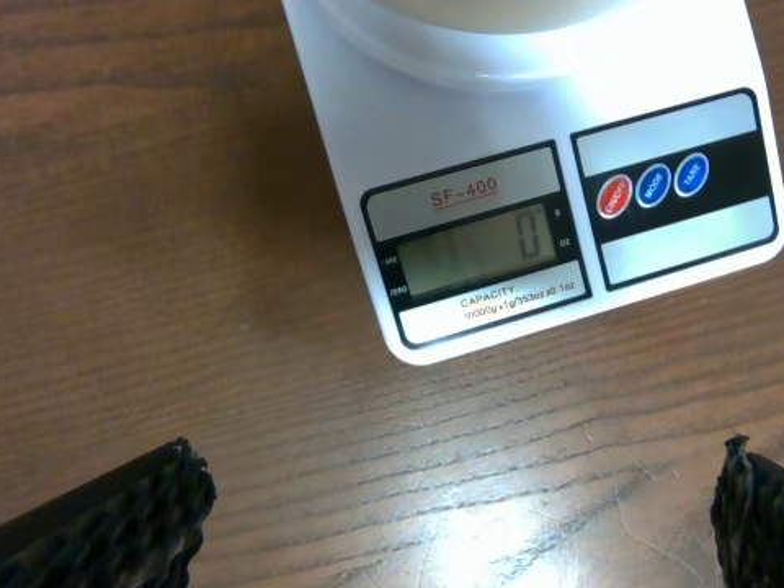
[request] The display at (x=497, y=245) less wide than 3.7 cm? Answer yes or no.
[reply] yes
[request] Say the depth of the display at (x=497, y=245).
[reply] ~18.1 cm
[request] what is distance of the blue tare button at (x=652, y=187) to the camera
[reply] ~18.4 cm
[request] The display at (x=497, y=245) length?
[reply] ~5.2 cm
